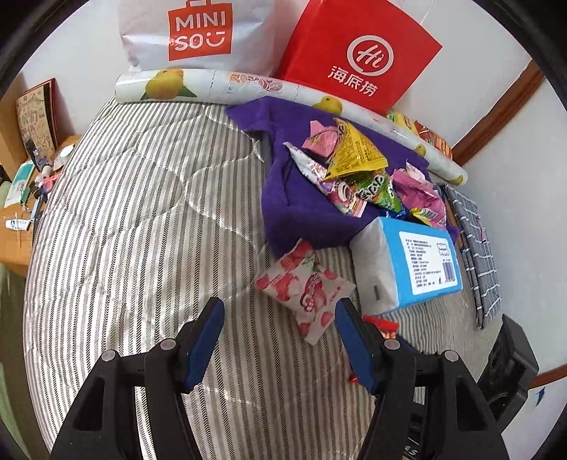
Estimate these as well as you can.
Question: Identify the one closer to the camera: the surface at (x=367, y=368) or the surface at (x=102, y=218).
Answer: The surface at (x=367, y=368)

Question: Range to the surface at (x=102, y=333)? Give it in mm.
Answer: 121 mm

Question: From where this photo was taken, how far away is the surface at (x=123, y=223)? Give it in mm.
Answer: 164 mm

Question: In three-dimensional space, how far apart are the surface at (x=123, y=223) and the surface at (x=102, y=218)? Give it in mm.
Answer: 26 mm

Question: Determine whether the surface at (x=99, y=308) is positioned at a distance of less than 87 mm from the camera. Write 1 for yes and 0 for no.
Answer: 0

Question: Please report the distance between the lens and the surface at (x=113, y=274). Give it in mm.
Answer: 143 mm

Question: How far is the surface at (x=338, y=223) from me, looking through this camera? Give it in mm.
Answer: 197 mm

